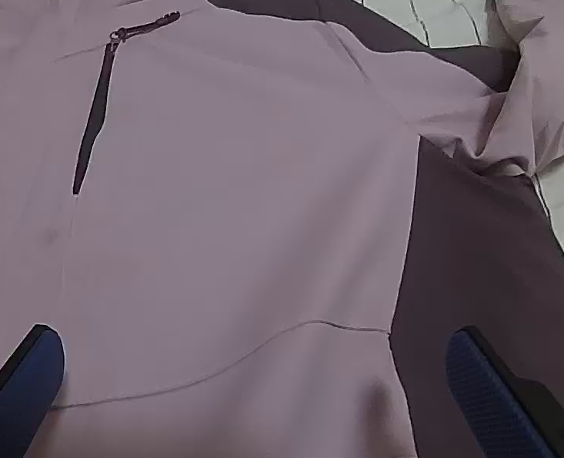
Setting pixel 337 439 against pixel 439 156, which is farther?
pixel 439 156

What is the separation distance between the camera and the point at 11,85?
221mm

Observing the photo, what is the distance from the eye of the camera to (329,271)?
157mm

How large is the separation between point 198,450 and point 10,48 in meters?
0.26

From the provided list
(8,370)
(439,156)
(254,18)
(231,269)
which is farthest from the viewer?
(254,18)

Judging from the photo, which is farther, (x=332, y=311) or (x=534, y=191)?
(x=534, y=191)

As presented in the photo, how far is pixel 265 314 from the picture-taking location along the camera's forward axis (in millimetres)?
147

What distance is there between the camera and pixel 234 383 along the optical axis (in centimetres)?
13.1

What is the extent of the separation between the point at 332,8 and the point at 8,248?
0.26 meters

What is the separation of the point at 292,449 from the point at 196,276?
0.215 feet

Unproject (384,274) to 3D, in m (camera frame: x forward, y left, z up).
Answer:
(0.158, -0.035, -0.016)

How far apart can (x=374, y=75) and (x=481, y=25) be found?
0.26 m

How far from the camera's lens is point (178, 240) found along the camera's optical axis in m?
0.17

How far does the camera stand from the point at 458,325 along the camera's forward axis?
14.7cm

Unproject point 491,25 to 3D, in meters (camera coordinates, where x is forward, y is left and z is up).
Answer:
(0.418, -0.218, 0.202)

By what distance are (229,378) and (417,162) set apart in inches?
4.75

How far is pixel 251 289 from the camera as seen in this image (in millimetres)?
153

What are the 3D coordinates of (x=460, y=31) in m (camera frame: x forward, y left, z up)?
(0.405, -0.175, 0.186)

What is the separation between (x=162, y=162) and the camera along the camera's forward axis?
194mm

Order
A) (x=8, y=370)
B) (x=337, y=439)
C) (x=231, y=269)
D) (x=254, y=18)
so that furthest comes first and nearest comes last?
(x=254, y=18) > (x=231, y=269) > (x=337, y=439) > (x=8, y=370)

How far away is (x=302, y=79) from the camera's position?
0.781 ft

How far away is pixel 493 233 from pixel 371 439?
94 mm

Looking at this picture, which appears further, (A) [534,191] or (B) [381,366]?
(A) [534,191]
